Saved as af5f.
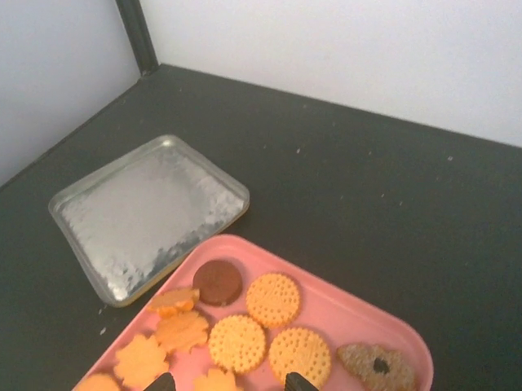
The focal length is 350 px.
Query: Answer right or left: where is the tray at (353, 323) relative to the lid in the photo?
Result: right
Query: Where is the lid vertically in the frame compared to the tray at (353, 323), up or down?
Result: up
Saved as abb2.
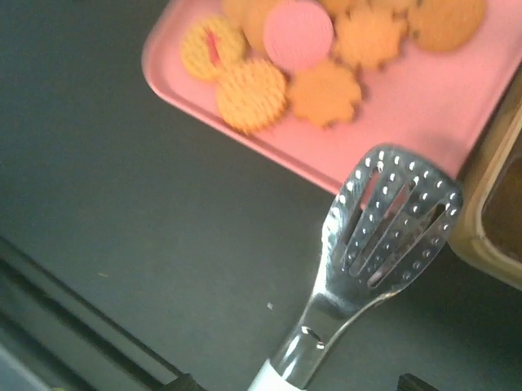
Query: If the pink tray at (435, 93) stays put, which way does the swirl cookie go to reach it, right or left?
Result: right
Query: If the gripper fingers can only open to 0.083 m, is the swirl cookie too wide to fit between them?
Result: no
